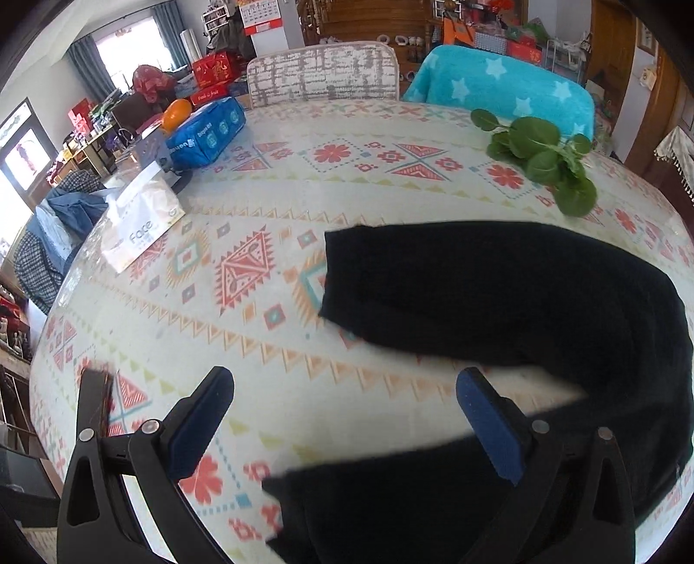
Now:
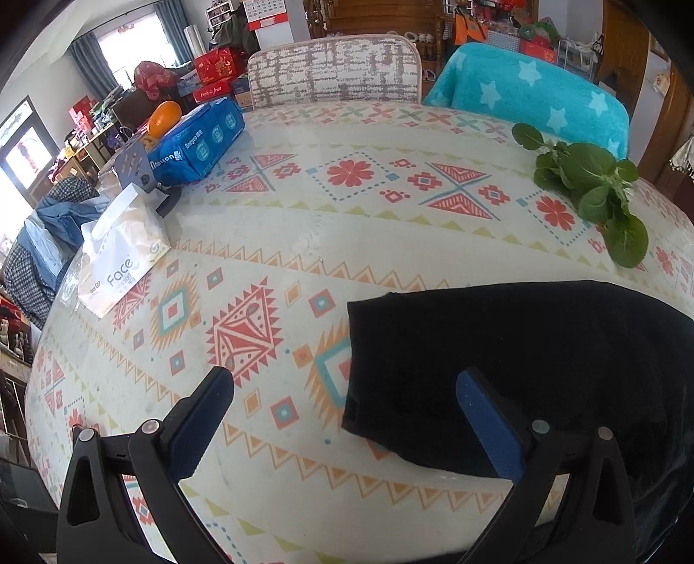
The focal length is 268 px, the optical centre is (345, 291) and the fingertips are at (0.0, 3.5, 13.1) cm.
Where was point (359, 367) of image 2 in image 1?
[333, 276]
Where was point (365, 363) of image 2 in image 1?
[338, 273]
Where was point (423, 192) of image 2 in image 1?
[389, 164]
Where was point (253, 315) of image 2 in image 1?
[254, 251]
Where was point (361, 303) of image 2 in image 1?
[335, 233]
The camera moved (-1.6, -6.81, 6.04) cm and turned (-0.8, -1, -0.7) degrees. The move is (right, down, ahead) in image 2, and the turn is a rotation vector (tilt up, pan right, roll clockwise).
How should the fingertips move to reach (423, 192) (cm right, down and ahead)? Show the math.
In image 1: (389, 164)
Lens distortion: too large to triangulate
Depth ≈ 25.7 cm
Right of the camera ≈ 8.2 cm
Down from the camera ≈ -10.3 cm
From the fingertips = (right, down, depth) − fingertips = (8.2, -10.3, 25.7) − (0.0, 3.5, 13.1) = (8.2, -13.8, 12.6) cm
Between the fingers? no
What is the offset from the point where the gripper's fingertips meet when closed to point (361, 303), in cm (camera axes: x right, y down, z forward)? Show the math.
In image 1: (335, 233)
Lens distortion: small
Without the rotation = (335, 233) rotated by (0.8, 1, 0.7) degrees = (340, 229)
Disparity in y = 229 − 303 = -74 px
Pixels from centre = 229 − 291 = -62 px
Depth = (focal length × move down − pixels from centre × move ahead) / disparity = (268 × (-6.81) − (-62) × 6.04) / (-74) = (-1825.08 − (-374.48)) / (-74) = -1450.6 / (-74) = 19.6 cm
Right of the camera = (x − centre x) × depth / focal length = (361 − 345) × 19.6 / 268 = 1.2 cm
Down from the camera = (y − centre y) × depth / focal length = (303 − 291) × 19.6 / 268 = 0.9 cm
From the fingertips = (right, down, depth) − fingertips = (1.2, 0.9, 19.6) − (0.0, 3.5, 13.1) = (1.2, -2.6, 6.5) cm
Between the fingers? no
